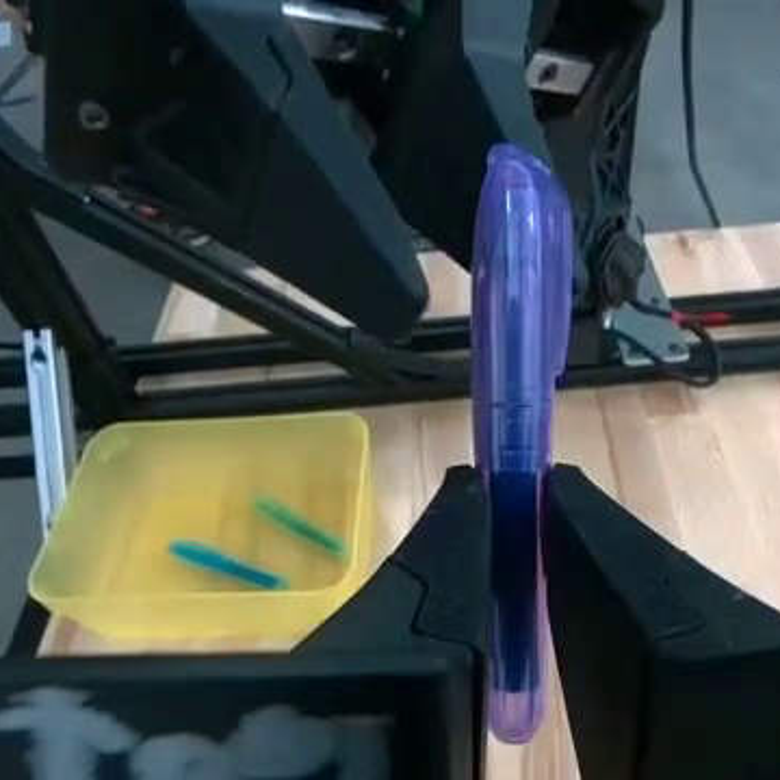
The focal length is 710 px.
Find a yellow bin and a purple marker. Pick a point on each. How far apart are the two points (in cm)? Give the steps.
Yellow bin: at (172, 477), depth ≈ 49.8 cm
Purple marker: at (523, 235), depth ≈ 9.4 cm
Offset in the image plane ≈ 22.8 cm
Depth offset = 49.8 - 9.4 = 40.4 cm
Distance = sqrt(offset in the image plane^2 + depth offset^2) = sqrt(22.8^2 + 40.4^2) = 46.4 cm
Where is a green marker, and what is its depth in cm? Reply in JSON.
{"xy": [282, 516], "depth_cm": 47.8}
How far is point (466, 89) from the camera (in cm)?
13.1
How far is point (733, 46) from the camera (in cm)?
288.5
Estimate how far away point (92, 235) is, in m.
0.42
